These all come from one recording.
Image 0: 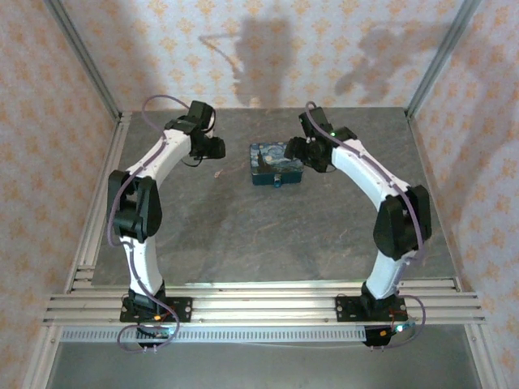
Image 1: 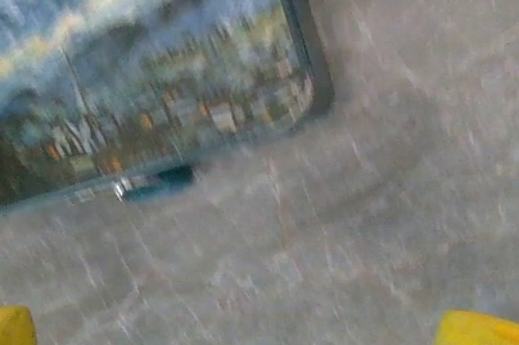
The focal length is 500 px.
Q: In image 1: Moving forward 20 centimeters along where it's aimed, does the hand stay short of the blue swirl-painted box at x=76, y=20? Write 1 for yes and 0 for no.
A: 0
